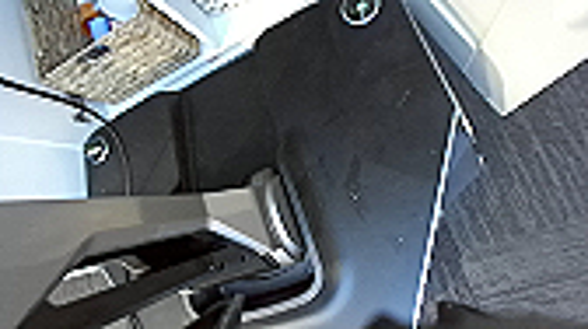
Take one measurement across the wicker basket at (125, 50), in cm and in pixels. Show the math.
Physical span ≈ 37.0 cm
Opposite edges: (36, 50), (197, 50)
Apparent span = 197 - 36 = 161 px
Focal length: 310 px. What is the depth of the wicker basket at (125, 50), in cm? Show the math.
Distance from the camera = focal length · physical span / apparent span = 310 · 37.0 / 161 = 71.2 cm
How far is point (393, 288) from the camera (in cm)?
36.5
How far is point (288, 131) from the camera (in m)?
0.454
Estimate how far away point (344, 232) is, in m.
0.397
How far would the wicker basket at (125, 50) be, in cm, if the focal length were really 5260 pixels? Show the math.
Distance from the camera = focal length · physical span / apparent span = 5260 · 37.0 / 161 = 1208.8 cm
